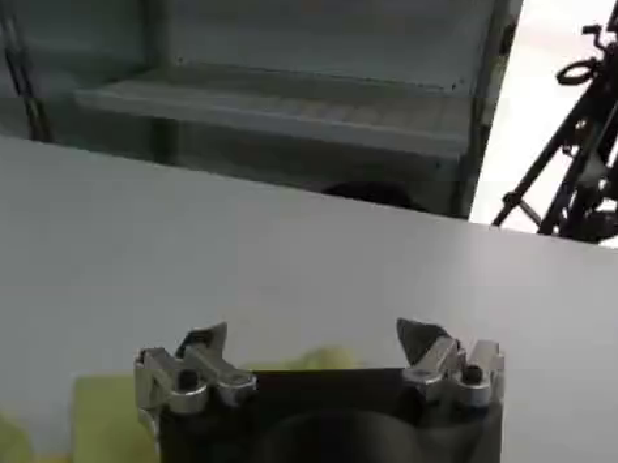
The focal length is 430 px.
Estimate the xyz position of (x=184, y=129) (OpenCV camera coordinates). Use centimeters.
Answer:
(-38.4, -31.4, 134.0)

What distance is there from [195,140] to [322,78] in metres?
0.444

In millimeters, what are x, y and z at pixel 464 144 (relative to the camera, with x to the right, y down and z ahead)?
(275, -154, 771)

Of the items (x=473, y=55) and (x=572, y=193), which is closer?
(x=572, y=193)

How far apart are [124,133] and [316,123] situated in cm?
63.9

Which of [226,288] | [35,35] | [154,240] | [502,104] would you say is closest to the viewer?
[226,288]

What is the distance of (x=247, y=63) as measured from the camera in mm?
1226

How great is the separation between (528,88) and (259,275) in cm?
101.9

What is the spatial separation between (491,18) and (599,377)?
3.157ft

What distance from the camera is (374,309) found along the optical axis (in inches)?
11.05

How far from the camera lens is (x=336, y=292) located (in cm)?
29.5

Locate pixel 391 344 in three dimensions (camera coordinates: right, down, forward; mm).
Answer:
(48, 67, 254)

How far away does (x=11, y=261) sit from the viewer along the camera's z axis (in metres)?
0.318

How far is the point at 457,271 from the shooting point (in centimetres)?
32.0

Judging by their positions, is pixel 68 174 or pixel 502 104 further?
pixel 502 104

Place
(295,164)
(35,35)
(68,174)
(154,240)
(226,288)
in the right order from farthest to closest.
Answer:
(295,164), (35,35), (68,174), (154,240), (226,288)

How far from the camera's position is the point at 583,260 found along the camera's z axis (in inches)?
13.27

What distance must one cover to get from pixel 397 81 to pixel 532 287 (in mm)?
910

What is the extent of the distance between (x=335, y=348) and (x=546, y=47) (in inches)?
42.24

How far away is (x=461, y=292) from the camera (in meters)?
0.298

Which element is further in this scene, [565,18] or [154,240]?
[565,18]

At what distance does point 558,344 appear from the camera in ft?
0.842

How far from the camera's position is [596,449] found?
0.199 metres
